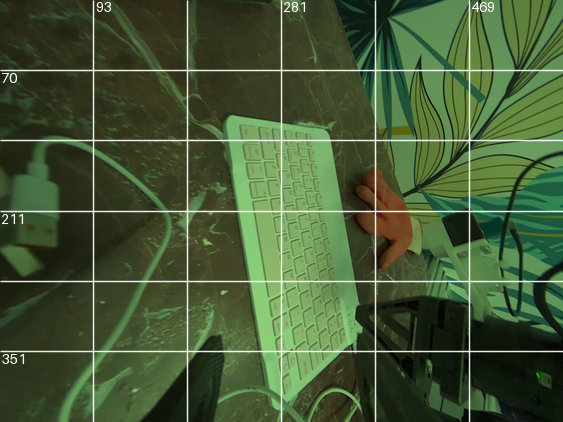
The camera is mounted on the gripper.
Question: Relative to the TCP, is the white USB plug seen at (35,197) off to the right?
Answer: no

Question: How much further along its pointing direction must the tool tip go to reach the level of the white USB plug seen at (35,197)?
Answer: approx. 3.9 centimetres

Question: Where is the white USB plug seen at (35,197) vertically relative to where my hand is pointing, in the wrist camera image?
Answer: up 4.3 centimetres

